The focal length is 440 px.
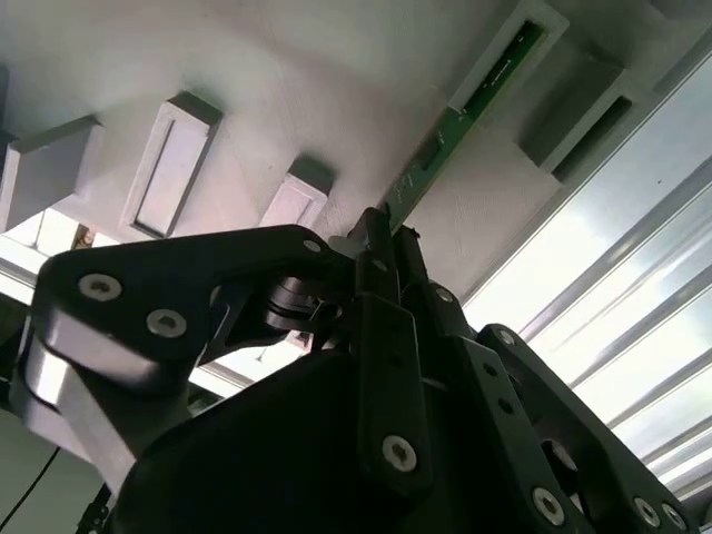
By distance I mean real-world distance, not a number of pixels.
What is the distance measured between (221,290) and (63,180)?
0.382ft

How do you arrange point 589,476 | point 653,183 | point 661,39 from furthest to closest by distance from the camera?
point 653,183
point 661,39
point 589,476

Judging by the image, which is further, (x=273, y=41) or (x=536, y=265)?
(x=536, y=265)

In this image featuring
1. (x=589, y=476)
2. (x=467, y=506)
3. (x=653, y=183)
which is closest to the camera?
(x=467, y=506)

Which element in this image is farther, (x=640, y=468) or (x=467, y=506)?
(x=640, y=468)

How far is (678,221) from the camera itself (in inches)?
6.99

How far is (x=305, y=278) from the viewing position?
4.42 inches

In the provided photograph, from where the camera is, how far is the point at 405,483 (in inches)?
2.40

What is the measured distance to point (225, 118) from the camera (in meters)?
0.16

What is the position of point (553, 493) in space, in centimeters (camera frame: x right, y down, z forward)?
(3.2, 3.7, 7.0)

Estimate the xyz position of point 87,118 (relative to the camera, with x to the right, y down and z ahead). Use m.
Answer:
(-0.100, -0.054, 0.163)

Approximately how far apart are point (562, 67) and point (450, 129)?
0.04 metres

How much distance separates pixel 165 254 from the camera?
8.8cm

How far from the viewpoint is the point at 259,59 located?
149 millimetres

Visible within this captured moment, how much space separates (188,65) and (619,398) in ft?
0.83

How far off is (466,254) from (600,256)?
0.192ft

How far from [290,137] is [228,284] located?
0.09 metres

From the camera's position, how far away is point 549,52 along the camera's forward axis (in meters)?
0.14

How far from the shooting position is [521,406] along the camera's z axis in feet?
0.29

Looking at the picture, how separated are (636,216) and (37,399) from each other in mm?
203

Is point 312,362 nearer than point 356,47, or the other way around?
point 312,362

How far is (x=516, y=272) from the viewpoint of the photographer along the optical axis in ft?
0.64

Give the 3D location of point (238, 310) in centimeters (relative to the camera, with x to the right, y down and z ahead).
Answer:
(-2.7, 1.1, 10.2)
